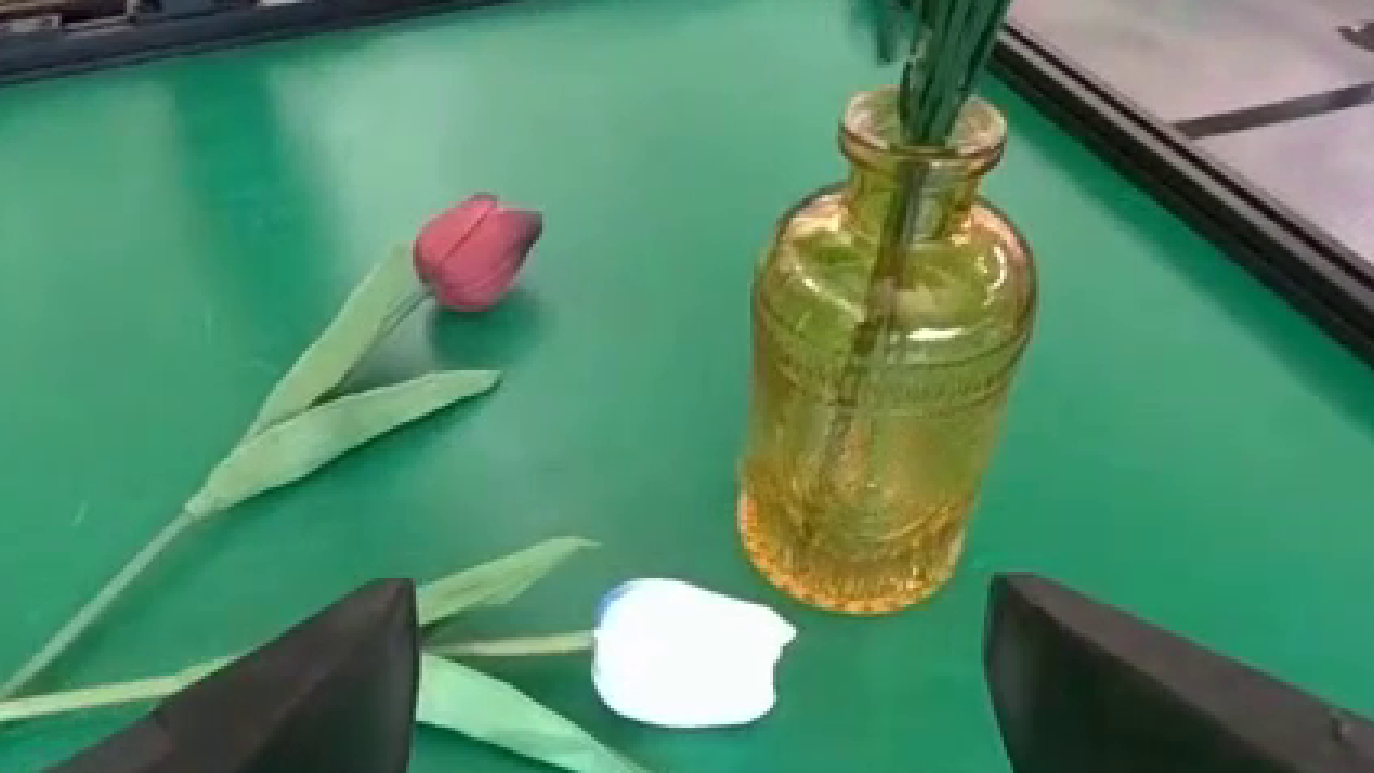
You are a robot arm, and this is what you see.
- gripper aperture needed for the yellow vase located at (885, 365) (inches)? Format: JSON
- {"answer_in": 2.3}
- Along the viewing direction, how far away is the white bud located at (687, 657) (inches)? Format: JSON
- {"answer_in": 9.9}
- What would you say the width of the rosebud located at (472, 248) is (inches)? Format: JSON
- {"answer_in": 1.4}
- How wide must the gripper open to fit around the white bud located at (687, 657) (inches)? Format: JSON
- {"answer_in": 1.8}
- Which object, the yellow vase located at (885, 365) or the rosebud located at (472, 248), has more distance to the camera? Format: JSON
- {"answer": "rosebud"}
